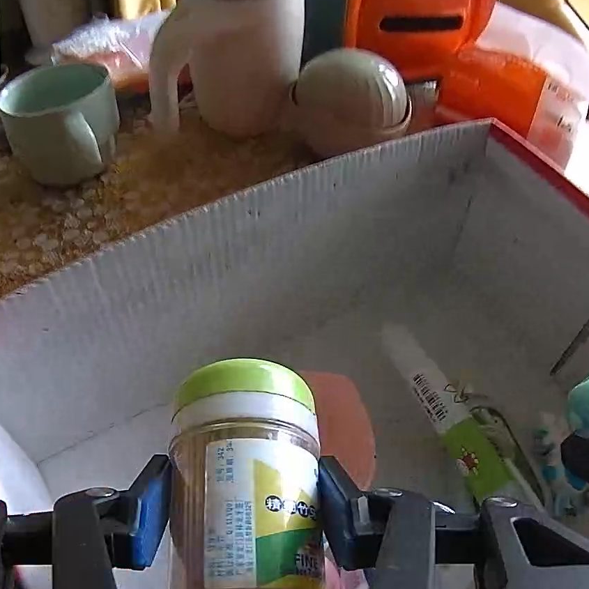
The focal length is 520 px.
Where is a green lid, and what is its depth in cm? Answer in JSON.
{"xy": [245, 379], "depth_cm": 14.2}
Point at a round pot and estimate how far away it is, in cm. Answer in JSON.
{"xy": [350, 102], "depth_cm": 32.9}
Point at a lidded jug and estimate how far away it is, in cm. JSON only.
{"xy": [235, 46], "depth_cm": 32.8}
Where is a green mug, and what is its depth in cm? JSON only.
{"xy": [61, 119], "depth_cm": 30.7}
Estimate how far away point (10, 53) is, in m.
1.53
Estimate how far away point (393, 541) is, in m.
0.08
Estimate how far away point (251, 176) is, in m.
0.37
